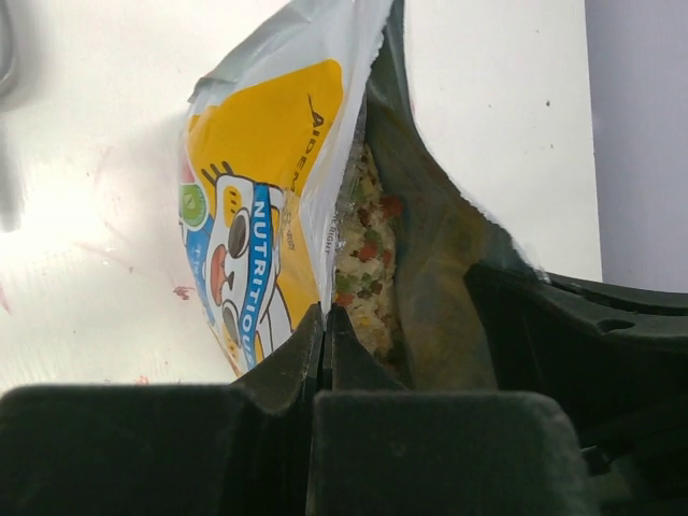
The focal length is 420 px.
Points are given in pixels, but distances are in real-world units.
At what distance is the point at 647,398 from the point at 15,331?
0.435m

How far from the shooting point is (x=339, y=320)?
128 millimetres

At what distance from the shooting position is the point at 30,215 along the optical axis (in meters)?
0.349

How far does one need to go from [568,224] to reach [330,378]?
58.8cm

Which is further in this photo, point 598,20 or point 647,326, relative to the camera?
point 598,20

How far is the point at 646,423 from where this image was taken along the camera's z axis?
0.108 metres

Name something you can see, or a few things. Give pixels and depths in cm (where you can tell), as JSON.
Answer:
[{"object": "dark mass", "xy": [581, 344], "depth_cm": 12.8}, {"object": "kibble", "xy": [364, 259]}]

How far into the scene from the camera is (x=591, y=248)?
600mm

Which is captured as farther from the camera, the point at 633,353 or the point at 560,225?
the point at 560,225

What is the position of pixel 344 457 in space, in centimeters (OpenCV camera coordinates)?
(0.0, 1.4, 3.1)

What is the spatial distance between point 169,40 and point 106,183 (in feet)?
0.458

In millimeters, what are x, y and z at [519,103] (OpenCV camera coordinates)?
(218, -201, 526)

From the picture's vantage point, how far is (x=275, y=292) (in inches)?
6.77

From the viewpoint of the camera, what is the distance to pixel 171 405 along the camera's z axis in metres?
0.033

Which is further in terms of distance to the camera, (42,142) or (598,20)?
(598,20)

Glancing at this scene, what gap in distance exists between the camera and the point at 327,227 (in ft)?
0.437

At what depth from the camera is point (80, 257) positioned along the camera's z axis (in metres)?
0.365

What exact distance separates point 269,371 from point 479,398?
6.2 centimetres
